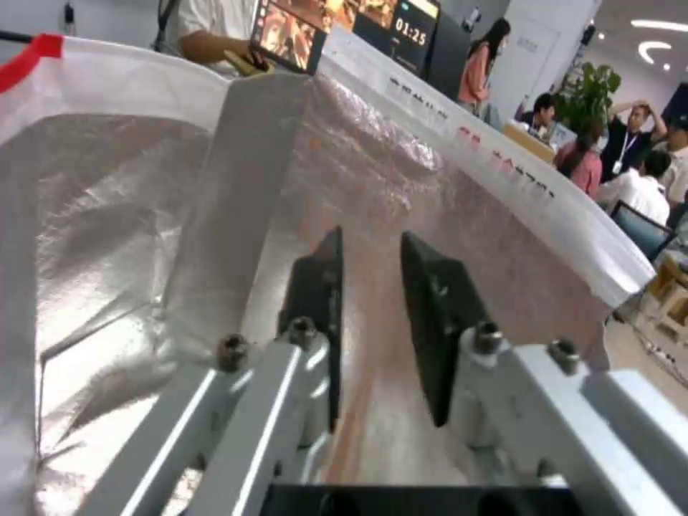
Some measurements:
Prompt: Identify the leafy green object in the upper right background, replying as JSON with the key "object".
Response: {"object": "plant"}

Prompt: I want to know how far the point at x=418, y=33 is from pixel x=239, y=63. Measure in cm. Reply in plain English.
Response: Looks like 72 cm.

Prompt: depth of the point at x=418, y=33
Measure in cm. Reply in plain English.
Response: Depth: 128 cm.

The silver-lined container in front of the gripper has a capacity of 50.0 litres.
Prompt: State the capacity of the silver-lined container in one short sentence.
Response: The container's capacity is 50.0 litres.

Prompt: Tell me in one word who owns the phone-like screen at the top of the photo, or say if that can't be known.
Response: Unknown

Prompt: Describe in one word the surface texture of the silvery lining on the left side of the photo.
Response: Wrinkled

